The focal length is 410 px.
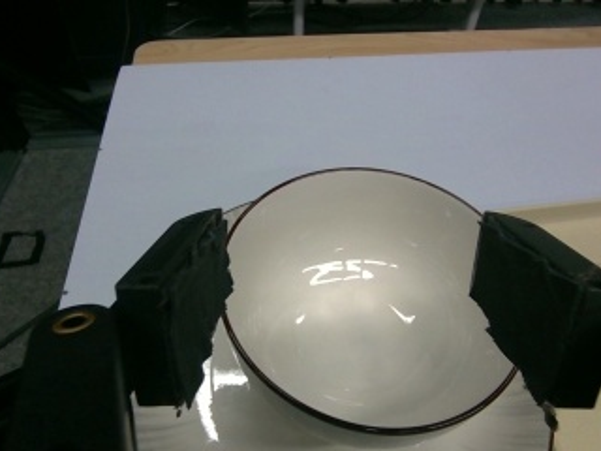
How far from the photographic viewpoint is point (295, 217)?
0.626 feet

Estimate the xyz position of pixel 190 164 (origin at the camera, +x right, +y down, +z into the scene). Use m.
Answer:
(-0.079, -0.044, 0.297)

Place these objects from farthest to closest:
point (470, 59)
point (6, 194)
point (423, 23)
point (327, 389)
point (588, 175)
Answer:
point (423, 23) > point (6, 194) > point (470, 59) > point (588, 175) > point (327, 389)

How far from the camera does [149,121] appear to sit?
33.0cm

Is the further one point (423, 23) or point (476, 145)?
point (423, 23)

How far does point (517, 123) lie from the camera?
0.34 m

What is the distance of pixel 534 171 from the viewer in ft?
0.98

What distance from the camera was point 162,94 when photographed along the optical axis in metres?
0.36

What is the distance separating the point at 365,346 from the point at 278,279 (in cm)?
5.5

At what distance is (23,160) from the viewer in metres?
1.28

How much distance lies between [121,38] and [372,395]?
1347 mm

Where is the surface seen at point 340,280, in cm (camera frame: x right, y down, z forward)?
(2.2, 3.0, 21.8)

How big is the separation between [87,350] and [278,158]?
0.822 ft

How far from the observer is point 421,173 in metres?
0.29

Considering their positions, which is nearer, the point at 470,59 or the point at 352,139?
the point at 352,139

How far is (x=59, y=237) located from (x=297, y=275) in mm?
1074

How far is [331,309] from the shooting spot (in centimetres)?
21.4
